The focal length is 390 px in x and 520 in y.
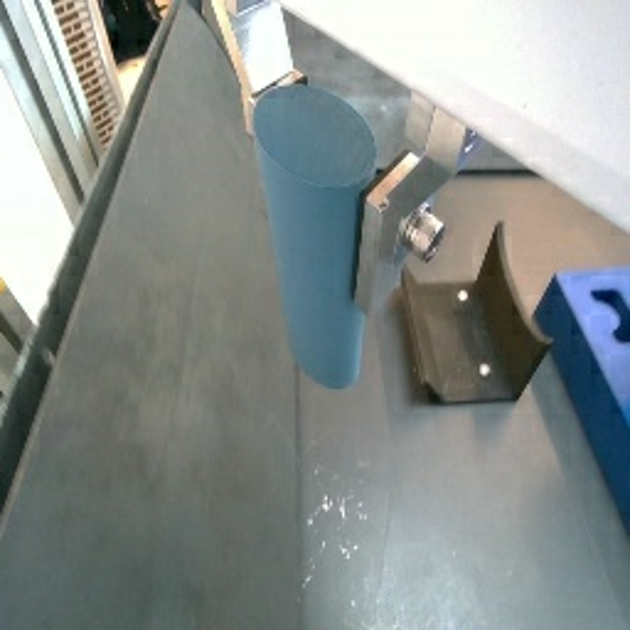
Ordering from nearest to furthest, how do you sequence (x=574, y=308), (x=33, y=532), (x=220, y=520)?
1. (x=33, y=532)
2. (x=220, y=520)
3. (x=574, y=308)

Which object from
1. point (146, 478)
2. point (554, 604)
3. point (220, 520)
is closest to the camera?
point (146, 478)

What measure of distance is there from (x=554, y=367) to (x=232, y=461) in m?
0.339

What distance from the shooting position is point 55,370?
23.1cm

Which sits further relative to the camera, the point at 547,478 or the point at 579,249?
the point at 579,249

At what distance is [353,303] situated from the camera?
142mm

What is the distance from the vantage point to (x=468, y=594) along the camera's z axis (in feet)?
0.989

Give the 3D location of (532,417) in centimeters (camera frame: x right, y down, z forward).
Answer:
(22.2, 7.6, 37.5)

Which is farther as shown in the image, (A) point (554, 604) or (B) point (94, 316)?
(A) point (554, 604)

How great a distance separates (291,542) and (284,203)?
0.824 feet

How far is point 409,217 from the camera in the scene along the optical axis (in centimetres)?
11.0

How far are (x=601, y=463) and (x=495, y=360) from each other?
0.364 ft

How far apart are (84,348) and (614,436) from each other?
0.427m

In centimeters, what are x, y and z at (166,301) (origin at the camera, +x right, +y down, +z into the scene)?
(-11.4, -0.8, 30.8)

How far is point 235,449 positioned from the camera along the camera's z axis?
301mm

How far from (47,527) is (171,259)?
0.177 meters

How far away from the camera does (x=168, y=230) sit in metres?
0.339

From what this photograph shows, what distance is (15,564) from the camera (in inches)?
7.23

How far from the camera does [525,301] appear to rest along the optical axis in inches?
17.57

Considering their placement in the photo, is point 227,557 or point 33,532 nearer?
point 33,532

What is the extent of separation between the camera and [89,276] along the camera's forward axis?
0.886ft

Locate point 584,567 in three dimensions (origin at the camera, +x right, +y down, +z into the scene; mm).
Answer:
(225, 154, 310)

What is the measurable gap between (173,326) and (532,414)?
1.126ft
